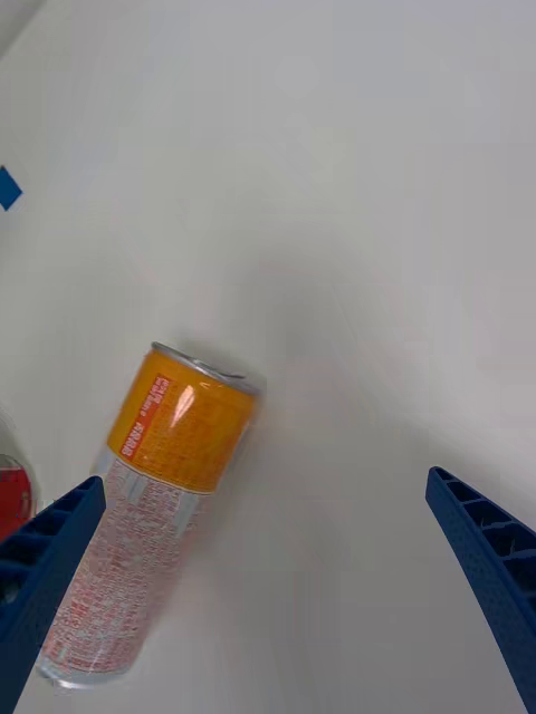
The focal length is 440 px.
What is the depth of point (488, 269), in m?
0.185
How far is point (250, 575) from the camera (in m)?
0.193
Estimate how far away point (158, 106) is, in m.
0.272
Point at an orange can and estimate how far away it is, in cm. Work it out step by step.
Location: (178, 430)
Edge pixels: (56, 682), (208, 366)
Apparent span = √((208 - 56)² + (682 - 366)²) = 351 px
Actual span ≈ 13.1 cm
Distance = focal length · actual span / apparent span = 440 · 13.1 / 351 = 16.4 cm
